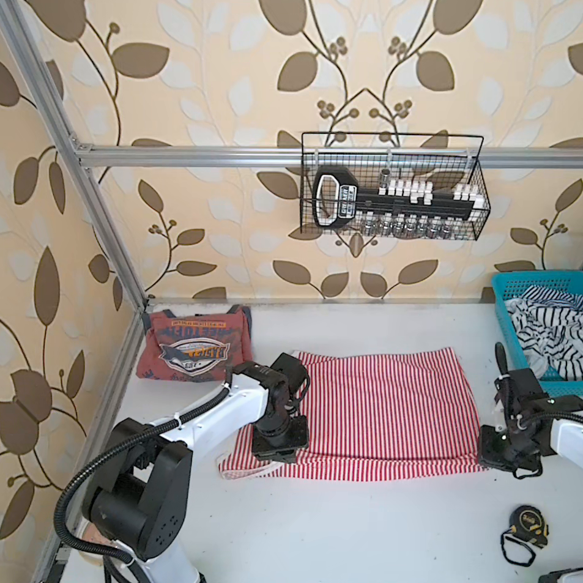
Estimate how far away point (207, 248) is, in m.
1.130
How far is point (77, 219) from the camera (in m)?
1.001
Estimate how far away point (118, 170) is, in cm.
97.5
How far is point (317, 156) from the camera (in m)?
0.912
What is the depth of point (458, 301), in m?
1.254
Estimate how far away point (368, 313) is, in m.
1.227
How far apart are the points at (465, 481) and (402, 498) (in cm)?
13.8
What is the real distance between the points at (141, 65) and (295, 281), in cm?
58.0
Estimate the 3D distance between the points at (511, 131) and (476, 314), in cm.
46.5
